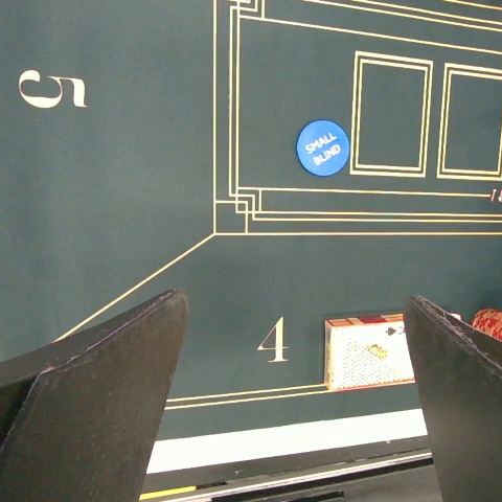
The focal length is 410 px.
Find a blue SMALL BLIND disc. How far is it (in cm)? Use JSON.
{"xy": [322, 146], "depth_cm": 36.6}
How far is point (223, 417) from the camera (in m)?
0.385
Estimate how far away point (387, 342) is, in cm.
39.4
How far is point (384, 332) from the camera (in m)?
0.392
